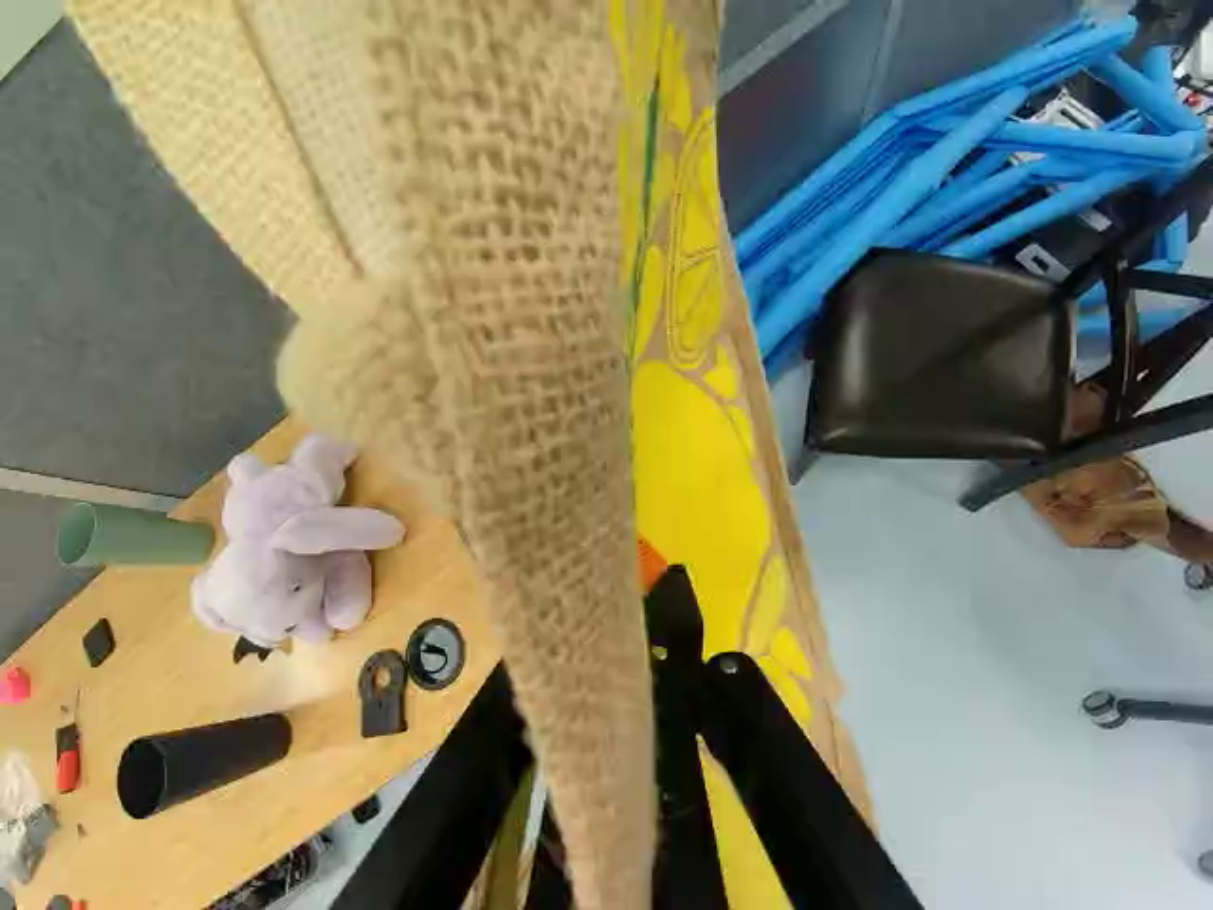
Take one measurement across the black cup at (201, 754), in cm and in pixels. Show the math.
Physical size ≈ 7.1 cm
Edges: (191, 729), (215, 787)
Apparent size = sqrt((215 - 191)^2 + (787 - 729)^2) = 63 px
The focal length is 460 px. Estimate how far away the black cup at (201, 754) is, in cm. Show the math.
Distance from the camera = focal length * physical size / apparent size = 460 * 7.1 / 63 = 51.8 cm
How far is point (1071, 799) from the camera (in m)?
0.959
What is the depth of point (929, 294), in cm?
85.1
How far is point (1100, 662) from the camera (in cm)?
100.4
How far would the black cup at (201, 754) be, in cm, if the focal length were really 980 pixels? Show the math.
Distance from the camera = focal length * physical size / apparent size = 980 * 7.1 / 63 = 110.4 cm
